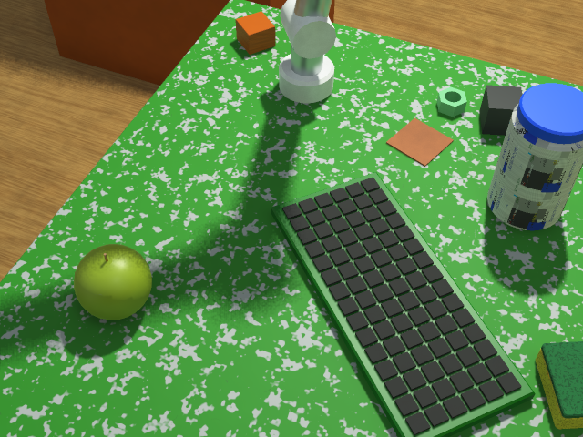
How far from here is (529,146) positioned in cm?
73.2

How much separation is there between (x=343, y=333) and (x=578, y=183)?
0.347 metres

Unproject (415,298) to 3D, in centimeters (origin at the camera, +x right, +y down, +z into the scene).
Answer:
(12.2, 7.8, 74.3)

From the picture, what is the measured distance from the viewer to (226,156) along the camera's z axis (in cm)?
89.0

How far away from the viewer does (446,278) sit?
2.502 feet

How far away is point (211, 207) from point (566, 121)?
1.238 feet

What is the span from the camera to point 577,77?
82.22 inches

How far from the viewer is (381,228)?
2.624ft

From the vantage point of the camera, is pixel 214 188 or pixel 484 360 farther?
pixel 214 188

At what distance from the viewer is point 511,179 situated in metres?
0.776

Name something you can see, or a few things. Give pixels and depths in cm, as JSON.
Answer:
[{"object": "keyboard", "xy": [399, 310], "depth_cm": 73.4}, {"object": "jar", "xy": [538, 157], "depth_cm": 73.4}]

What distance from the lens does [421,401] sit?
0.672 meters

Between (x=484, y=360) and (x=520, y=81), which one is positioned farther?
(x=520, y=81)

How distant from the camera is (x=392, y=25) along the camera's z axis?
223.8 centimetres

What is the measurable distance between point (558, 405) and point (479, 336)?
0.093 meters

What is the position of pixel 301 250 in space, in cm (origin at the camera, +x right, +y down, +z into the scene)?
(1.1, 3.3, 78.4)

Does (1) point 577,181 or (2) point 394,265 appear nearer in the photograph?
(2) point 394,265

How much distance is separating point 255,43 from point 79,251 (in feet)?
1.243
